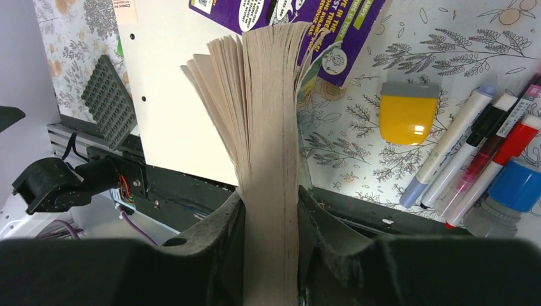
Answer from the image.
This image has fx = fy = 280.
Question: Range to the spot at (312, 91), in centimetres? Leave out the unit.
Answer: 29.1

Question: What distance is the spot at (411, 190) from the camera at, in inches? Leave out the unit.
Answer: 10.2

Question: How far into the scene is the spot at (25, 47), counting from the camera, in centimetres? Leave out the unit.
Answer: 63.2

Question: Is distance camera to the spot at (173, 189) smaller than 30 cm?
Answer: No.

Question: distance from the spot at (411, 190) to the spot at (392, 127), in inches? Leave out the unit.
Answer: 2.6

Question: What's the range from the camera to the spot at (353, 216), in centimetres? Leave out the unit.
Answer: 32.3

